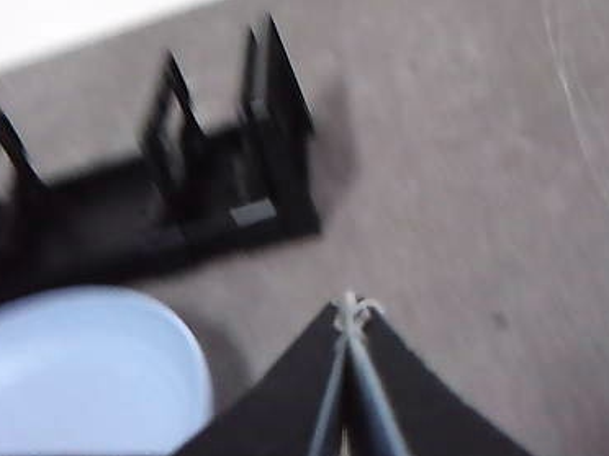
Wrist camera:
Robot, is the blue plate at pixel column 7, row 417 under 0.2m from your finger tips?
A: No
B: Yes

A

